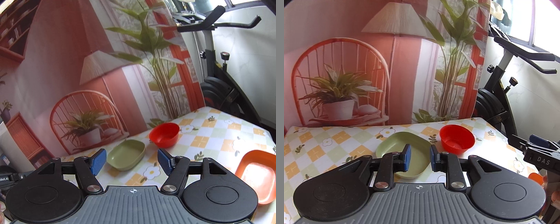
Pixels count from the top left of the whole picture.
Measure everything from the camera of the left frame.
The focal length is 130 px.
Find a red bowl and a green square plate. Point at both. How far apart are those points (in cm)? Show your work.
Red bowl: at (164, 135), depth ~ 49.6 cm
Green square plate: at (126, 154), depth ~ 50.6 cm
Gap across the image ~ 17.0 cm
Depth gap = 50.6 - 49.6 = 1.0 cm
Distance = sqrt(gap across the image**2 + depth gap**2) = sqrt(17.0**2 + 1.0**2) = 17.0 cm
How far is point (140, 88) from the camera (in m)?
0.66
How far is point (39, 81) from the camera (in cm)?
53.2
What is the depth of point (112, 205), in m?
0.05
